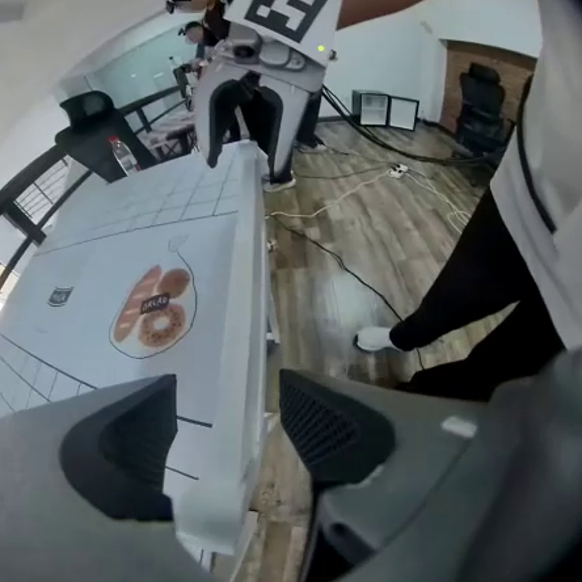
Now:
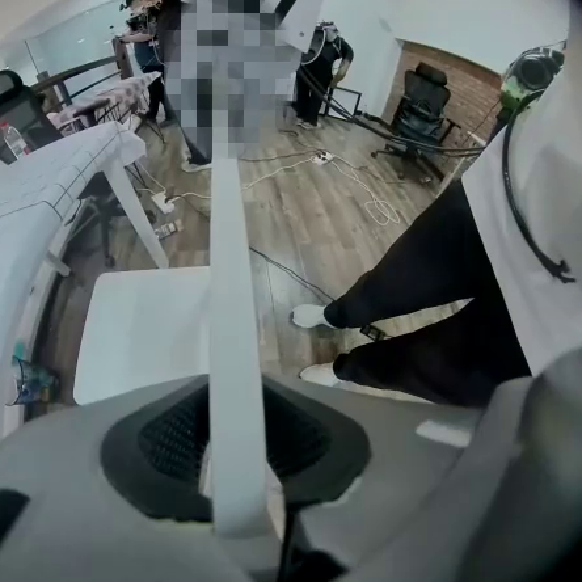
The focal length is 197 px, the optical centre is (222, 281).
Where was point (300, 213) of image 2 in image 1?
[390, 228]
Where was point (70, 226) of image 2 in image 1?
hidden
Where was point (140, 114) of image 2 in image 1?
hidden
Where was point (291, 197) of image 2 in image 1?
[378, 213]
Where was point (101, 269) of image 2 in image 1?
hidden
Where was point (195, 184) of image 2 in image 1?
[280, 203]
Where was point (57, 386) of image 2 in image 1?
hidden
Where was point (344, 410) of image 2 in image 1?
on the gripper
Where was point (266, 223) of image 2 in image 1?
[360, 240]
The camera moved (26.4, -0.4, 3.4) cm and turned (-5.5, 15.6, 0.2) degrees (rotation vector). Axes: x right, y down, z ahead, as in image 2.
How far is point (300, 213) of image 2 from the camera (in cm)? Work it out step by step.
Match in image 1: (390, 228)
Lens distortion: too large to triangulate
Estimated depth ≈ 124.2 cm
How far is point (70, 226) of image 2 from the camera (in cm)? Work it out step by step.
Match in image 1: hidden, so can't triangulate
Estimated depth ≈ 115.9 cm
